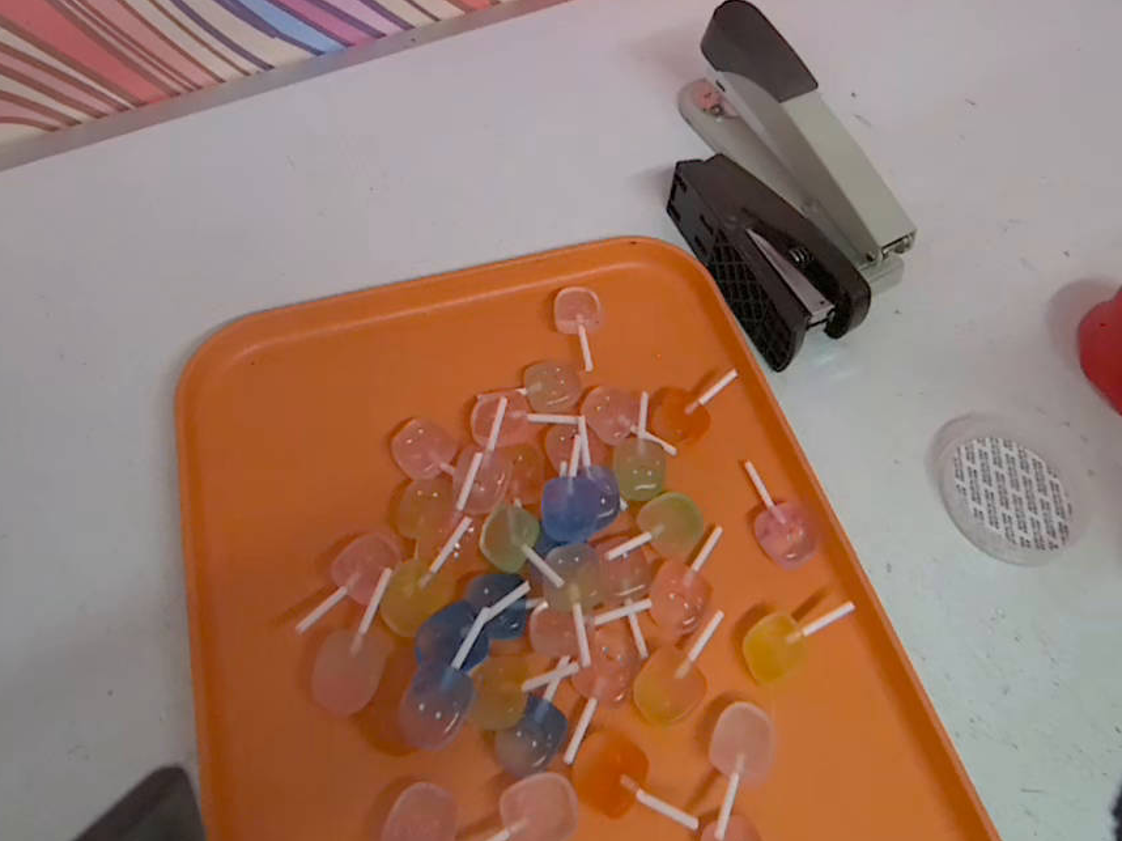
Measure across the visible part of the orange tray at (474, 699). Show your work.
True span ~ 23.4 cm
Opposite edges: (197, 717), (912, 671)
Span in the image = sqrt((912 - 197)**2 + (717 - 671)**2) = 716 px
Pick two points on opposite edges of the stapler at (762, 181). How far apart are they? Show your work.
True span ~ 9.0 cm
Opposite edges: (682, 236), (844, 127)
Span in the image = sqrt((844 - 682)**2 + (236 - 127)**2) = 195 px
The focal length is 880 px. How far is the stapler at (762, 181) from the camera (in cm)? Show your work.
Depth = focal length * true span / span in the image = 880 * 9.0 / 195 = 40.6 cm
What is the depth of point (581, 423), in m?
0.34
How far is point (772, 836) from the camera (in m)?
0.27
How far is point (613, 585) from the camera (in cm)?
31.1
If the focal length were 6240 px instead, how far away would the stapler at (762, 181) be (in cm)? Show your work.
Depth = focal length * true span / span in the image = 6240 * 9.0 / 195 = 288.0 cm
